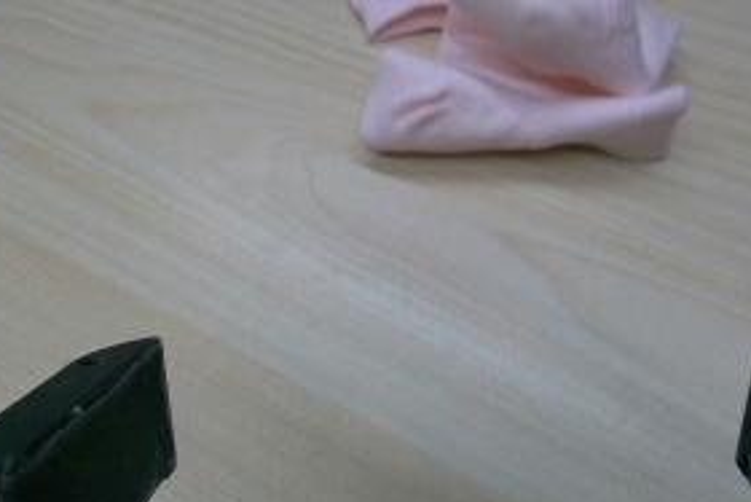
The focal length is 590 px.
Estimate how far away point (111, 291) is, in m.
0.180
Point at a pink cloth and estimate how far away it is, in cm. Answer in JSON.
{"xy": [543, 76], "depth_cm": 18.6}
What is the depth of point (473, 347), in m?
0.163
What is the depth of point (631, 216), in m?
0.179
